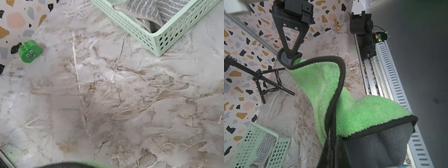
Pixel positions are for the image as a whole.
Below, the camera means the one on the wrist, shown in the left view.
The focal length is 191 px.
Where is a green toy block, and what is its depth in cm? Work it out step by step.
Position in the image: (30, 51)
Edge pixels: (20, 58), (37, 44)
Apparent span = √((37 - 20)² + (58 - 44)²) = 22 px
True span ≈ 6.1 cm
Distance from the camera = focal length · true span / apparent span = 191 · 6.1 / 22 = 53.0 cm
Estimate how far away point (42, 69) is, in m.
0.556
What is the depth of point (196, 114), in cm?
36.8
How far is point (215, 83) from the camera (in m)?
0.381
